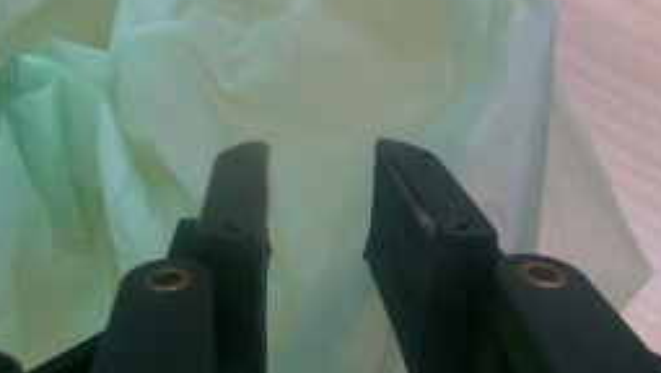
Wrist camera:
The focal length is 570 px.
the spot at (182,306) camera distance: 6.3cm
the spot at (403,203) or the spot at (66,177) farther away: the spot at (66,177)
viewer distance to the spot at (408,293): 8.5cm
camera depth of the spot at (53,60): 16.4cm
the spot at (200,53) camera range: 14.8cm
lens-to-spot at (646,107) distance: 27.3cm
